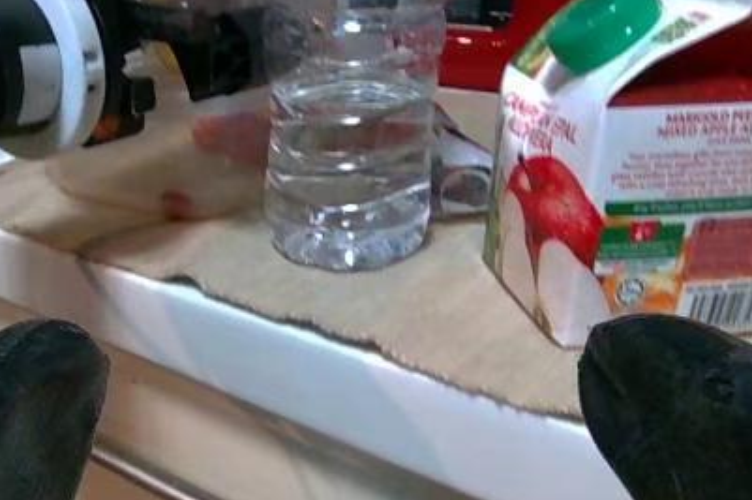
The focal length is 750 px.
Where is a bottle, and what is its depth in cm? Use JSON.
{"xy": [353, 87], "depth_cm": 24.3}
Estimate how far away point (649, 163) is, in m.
0.190
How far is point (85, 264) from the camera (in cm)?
29.5
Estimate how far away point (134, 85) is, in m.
0.259
